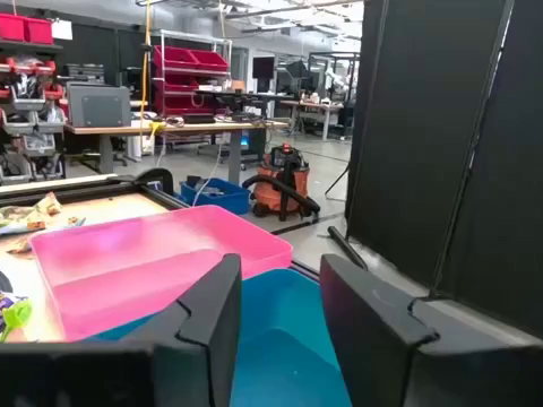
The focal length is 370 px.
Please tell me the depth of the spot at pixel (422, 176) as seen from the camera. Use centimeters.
The spot at pixel (422, 176) sits about 210.2 centimeters away.
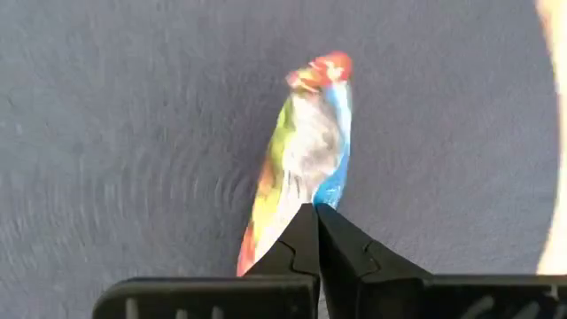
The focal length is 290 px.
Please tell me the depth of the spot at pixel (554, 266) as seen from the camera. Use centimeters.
The spot at pixel (554, 266) sits about 17.9 centimeters away.
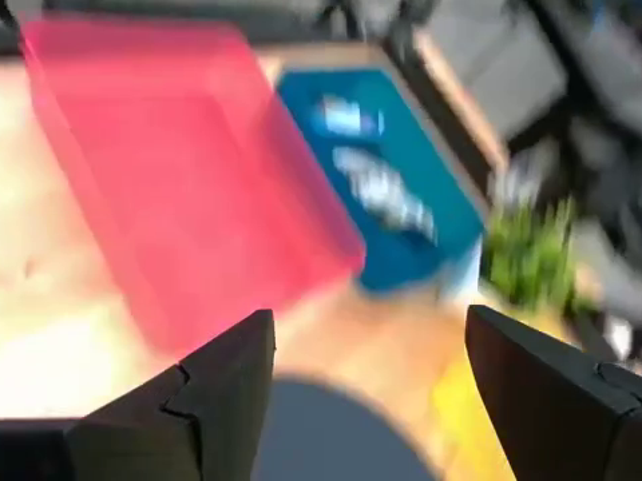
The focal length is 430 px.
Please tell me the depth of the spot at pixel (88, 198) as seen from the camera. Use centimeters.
The spot at pixel (88, 198) sits about 31.5 centimeters away.
